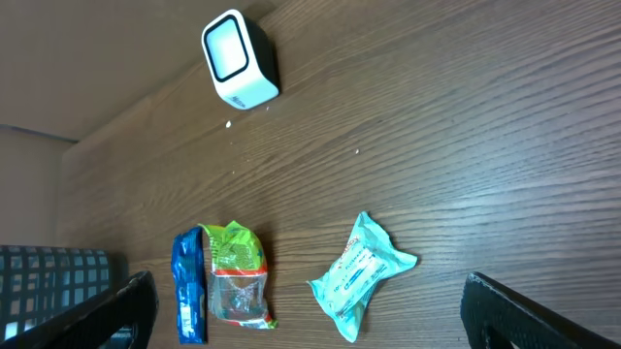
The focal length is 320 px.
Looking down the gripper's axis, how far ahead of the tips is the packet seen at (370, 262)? 19.6 centimeters
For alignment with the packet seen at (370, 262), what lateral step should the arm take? 6.6 centimeters right
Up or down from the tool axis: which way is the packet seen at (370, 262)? down
